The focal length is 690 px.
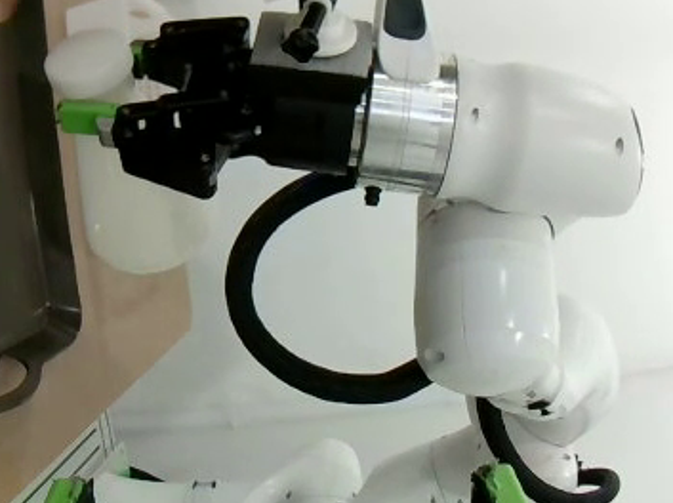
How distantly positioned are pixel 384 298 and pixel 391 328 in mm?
84

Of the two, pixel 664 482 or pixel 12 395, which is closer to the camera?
pixel 12 395

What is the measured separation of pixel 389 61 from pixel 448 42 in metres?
1.325

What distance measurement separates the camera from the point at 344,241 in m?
1.686

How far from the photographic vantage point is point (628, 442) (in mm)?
1789

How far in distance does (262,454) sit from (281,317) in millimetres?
399

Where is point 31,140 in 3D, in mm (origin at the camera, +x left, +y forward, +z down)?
(271, 573, -102)

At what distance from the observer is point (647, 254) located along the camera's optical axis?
5.511 ft

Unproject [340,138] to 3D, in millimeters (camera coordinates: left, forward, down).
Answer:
(-3, 363, -60)

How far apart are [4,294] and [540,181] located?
418mm

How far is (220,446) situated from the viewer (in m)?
1.820

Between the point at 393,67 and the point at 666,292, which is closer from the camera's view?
the point at 393,67

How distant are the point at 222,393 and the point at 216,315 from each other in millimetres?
218

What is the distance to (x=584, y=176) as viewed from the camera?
365 mm

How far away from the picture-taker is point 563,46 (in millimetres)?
1579

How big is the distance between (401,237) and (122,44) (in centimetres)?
132.2

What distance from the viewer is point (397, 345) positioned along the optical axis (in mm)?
1748

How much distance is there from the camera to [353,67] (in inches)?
13.53

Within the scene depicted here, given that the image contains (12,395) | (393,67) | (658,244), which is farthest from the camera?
(658,244)

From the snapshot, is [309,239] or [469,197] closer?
[469,197]

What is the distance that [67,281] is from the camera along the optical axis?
59.9 centimetres

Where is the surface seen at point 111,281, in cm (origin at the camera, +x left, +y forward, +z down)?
(25.7, 76.5, 3.3)

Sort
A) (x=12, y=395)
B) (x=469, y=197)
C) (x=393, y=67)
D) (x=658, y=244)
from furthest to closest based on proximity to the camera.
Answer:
(x=658, y=244) → (x=12, y=395) → (x=469, y=197) → (x=393, y=67)
